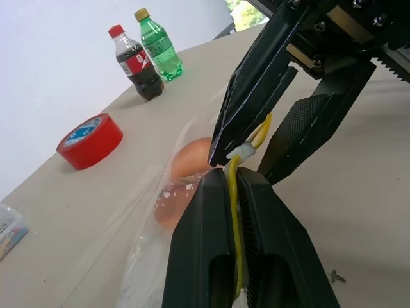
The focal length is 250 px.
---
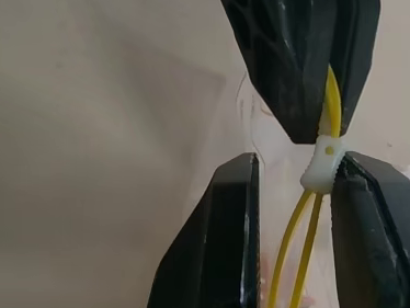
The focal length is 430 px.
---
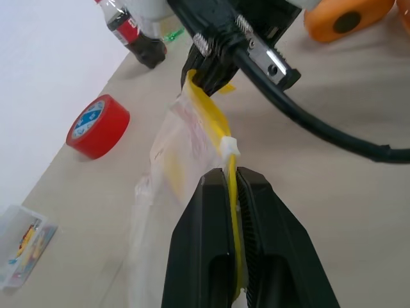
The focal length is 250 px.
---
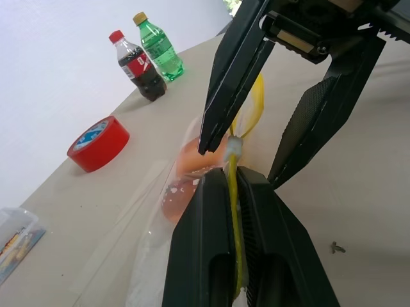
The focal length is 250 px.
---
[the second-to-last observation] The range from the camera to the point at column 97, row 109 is 44 centimeters.
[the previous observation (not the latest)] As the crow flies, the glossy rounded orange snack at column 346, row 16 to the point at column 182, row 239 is 26 centimeters.
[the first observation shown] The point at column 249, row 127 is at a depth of 10 centimeters.
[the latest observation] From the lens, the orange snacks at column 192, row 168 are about 24 centimeters away.
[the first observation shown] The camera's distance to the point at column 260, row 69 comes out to 9 centimeters.
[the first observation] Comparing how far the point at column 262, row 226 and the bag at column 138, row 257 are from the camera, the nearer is the point at column 262, row 226.
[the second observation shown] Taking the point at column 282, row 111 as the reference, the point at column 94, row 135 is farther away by 7 centimeters.
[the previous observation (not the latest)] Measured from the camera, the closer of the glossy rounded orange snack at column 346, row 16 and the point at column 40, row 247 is the glossy rounded orange snack at column 346, row 16.
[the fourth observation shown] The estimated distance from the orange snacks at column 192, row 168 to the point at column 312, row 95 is 15 centimeters.
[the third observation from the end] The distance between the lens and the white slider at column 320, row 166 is 8 centimeters.
